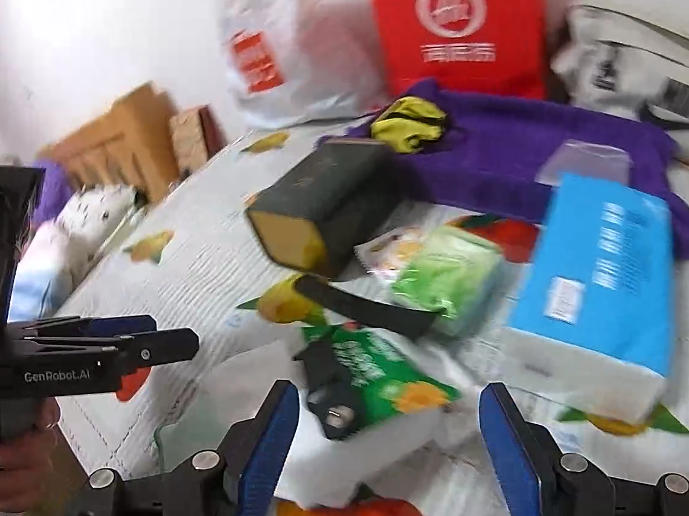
[request] Is more or less of the red paper bag @ 459,12 found on the photo's right half than on its left half?
[reply] More
[request] Compared with panning left, does panning the camera right carry less or more chance of the red paper bag @ 459,12 blocking the middle of the view?
[reply] More
